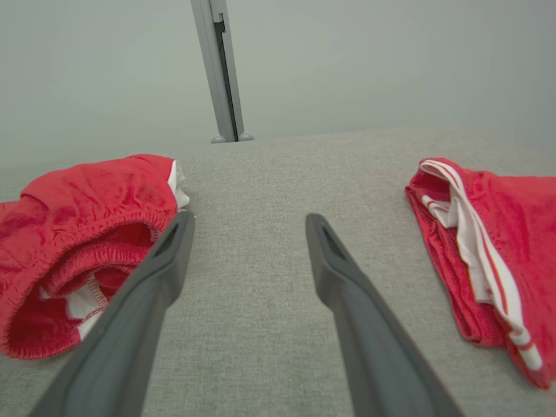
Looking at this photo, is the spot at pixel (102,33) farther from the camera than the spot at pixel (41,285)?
yes
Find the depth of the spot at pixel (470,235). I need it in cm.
From the look of it, the spot at pixel (470,235) is 20.3 centimeters from the camera.
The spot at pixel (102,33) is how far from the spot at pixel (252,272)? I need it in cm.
The spot at pixel (252,272) and the spot at pixel (102,33) are 63.4 centimeters apart.
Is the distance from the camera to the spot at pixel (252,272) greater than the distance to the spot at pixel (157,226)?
yes
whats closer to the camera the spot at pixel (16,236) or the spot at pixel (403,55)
Comparing how far the spot at pixel (16,236) and the spot at pixel (403,55) are from the camera, the nearer is the spot at pixel (16,236).
